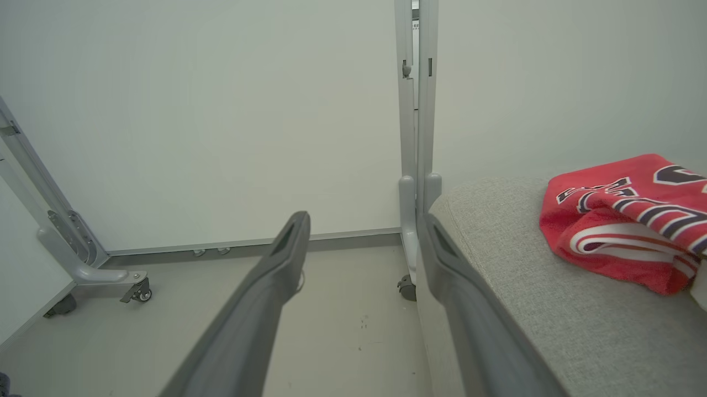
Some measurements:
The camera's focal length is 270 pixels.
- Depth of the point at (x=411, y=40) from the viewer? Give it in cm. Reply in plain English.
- The photo places the point at (x=411, y=40) at a depth of 53.9 cm.
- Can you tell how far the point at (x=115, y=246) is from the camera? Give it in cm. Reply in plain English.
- In this image, the depth of the point at (x=115, y=246) is roughly 82.1 cm.
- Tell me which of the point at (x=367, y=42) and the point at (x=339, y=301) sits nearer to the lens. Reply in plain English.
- Looking at the point at (x=367, y=42) and the point at (x=339, y=301), the camera sits closer to the point at (x=367, y=42).
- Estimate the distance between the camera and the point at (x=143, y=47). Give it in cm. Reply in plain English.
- From the viewpoint of this photo, the point at (x=143, y=47) is 54.8 cm away.
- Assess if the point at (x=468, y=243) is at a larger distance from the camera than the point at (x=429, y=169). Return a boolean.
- False
